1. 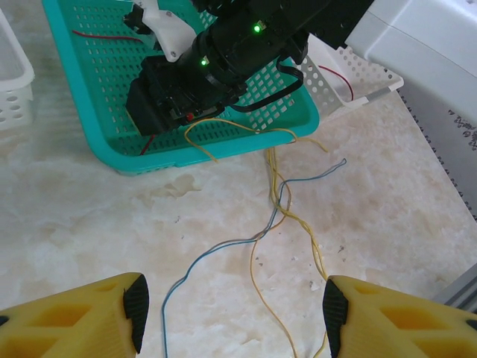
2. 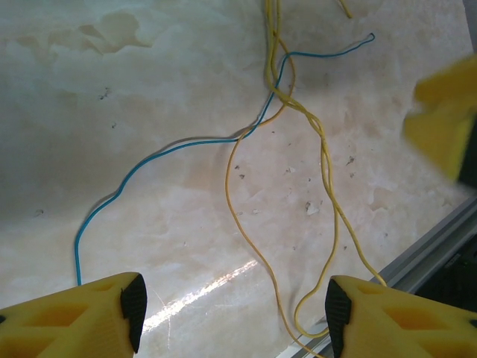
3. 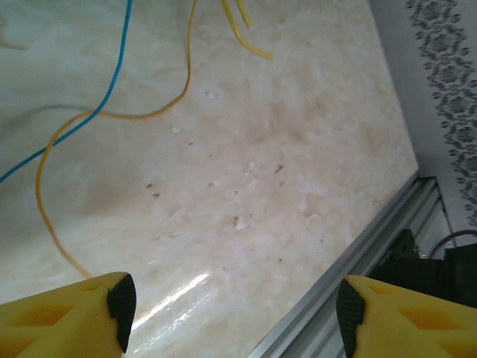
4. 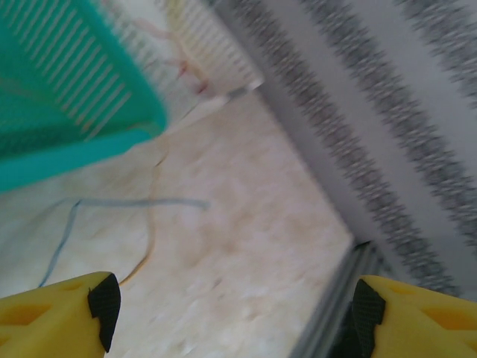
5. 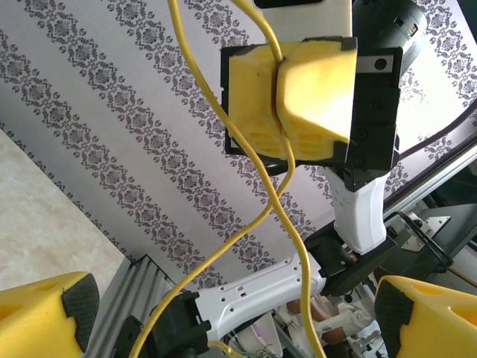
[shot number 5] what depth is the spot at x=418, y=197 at 71.2 centimetres
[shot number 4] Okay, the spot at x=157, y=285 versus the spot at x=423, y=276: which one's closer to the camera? The spot at x=157, y=285
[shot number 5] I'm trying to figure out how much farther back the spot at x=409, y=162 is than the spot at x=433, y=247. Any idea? 19.3 centimetres
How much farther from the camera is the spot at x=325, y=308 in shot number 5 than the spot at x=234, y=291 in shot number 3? 37.0 centimetres
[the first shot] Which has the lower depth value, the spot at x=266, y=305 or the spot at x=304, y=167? The spot at x=266, y=305
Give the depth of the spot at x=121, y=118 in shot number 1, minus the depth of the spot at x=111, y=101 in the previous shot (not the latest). 9.6 centimetres
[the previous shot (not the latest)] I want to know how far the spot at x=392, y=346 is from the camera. 7.3 centimetres
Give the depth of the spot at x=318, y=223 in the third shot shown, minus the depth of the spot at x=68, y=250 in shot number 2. 15.5 centimetres
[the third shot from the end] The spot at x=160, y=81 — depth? 22.9 centimetres
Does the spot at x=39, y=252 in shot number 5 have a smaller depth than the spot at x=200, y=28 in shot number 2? No
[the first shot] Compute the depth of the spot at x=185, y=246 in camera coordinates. 33.5 centimetres
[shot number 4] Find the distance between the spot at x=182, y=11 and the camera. 51.7 centimetres
